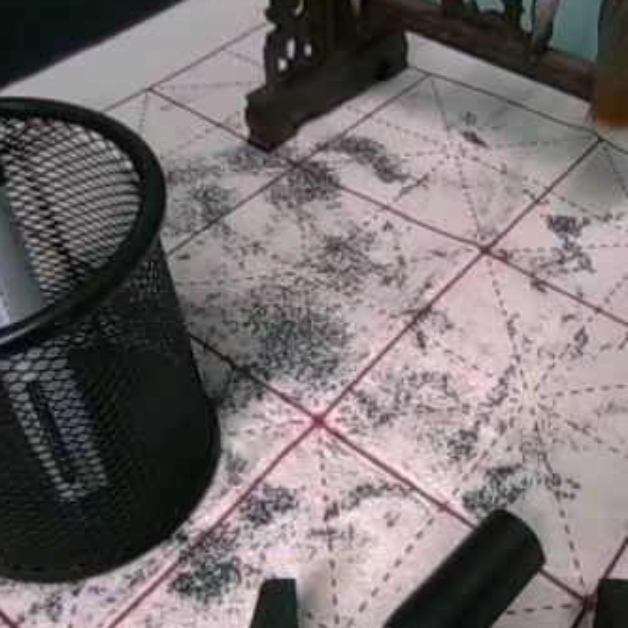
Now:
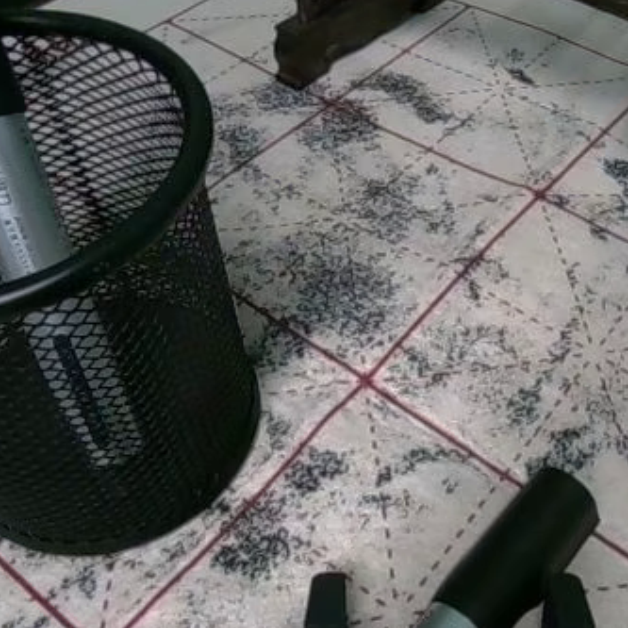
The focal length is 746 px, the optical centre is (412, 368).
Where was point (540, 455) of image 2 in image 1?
[476, 489]
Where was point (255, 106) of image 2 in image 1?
[227, 168]
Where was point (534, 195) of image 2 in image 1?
[480, 250]
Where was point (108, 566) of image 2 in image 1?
[74, 592]
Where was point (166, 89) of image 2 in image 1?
[128, 165]
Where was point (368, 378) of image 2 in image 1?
[321, 418]
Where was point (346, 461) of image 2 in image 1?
[297, 496]
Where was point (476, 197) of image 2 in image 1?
[427, 252]
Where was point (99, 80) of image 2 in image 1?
[71, 156]
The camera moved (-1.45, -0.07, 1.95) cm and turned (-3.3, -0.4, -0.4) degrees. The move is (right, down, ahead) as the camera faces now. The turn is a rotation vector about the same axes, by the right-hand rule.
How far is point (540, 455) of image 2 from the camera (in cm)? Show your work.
In image 1: (476, 489)
Lens distortion: small
Corrected for the turn = (476, 489) rotated by (3.3, 0.4, 0.4) degrees = (480, 446)
Parallax in x = 480 - 540 = -60 px
Pixels from centre = 480 - 412 = 68 px
Depth = (focal length * move right - pixels from centre * move ahead) / parallax = (746 * (-1.45) - 68 * 1.95) / (-60) = (-1081.7 - 132.6) / (-60) = -1214.3 / (-60) = 20.2 cm
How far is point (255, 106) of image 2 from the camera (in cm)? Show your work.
In image 1: (227, 168)
Lens distortion: small
Corrected for the turn = (227, 168) rotated by (3.3, 0.4, 0.4) degrees = (231, 120)
Parallax in x = 231 - 255 = -24 px
Pixels from centre = 231 - 412 = -181 px
Depth = (focal length * move right - pixels from centre * move ahead) / parallax = (746 * (-1.45) - (-181) * 1.95) / (-24) = (-1081.7 - (-352.95)) / (-24) = -728.75 / (-24) = 30.4 cm
